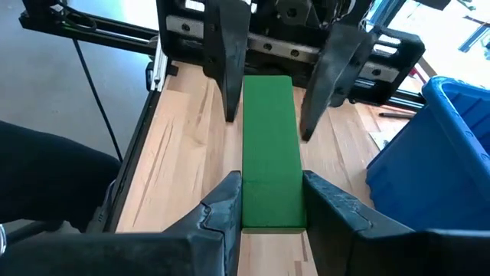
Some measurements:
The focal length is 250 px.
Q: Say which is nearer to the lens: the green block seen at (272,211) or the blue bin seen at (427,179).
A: green block
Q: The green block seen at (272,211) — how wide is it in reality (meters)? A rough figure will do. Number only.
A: 0.02
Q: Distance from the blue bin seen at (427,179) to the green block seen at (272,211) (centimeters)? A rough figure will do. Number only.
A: 31
